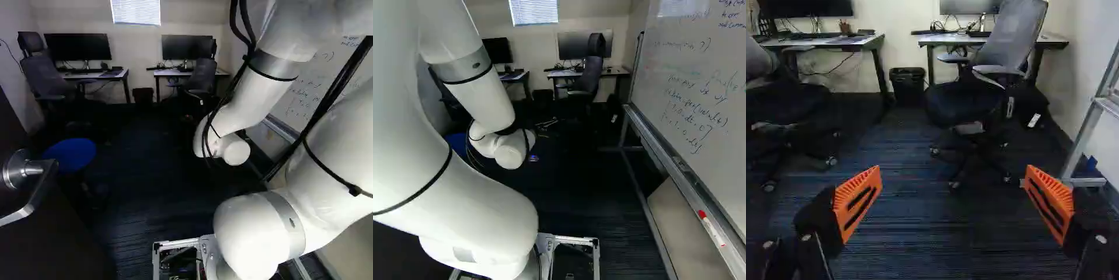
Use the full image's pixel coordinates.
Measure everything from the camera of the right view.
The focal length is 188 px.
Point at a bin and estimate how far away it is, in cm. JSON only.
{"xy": [906, 82], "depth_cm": 200.9}
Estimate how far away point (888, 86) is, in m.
2.298
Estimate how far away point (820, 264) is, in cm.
8.8
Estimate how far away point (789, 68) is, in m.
1.351
